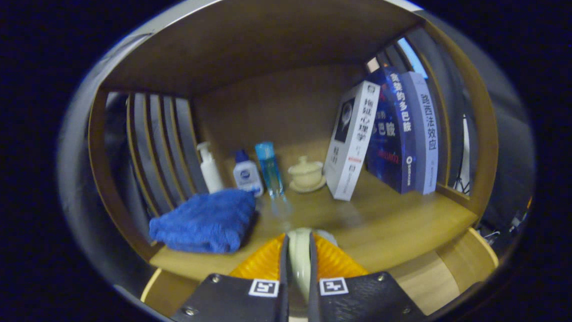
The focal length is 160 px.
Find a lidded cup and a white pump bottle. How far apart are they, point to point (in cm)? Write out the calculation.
Lidded cup: pixel (306, 174), depth ≈ 34.6 cm
White pump bottle: pixel (210, 168), depth ≈ 37.4 cm
Offset across the image ≈ 24.2 cm
Depth offset = 37.4 − 34.6 = 2.8 cm
Straight-line distance = √(offset across the image² + depth offset²) = √(24.2² + 2.8²) = 24.4 cm
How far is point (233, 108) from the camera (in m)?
0.40
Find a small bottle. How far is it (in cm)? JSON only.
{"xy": [247, 176], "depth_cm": 38.8}
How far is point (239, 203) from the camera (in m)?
0.25
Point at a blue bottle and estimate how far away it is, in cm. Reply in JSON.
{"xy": [270, 169], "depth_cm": 36.8}
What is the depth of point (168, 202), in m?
0.26
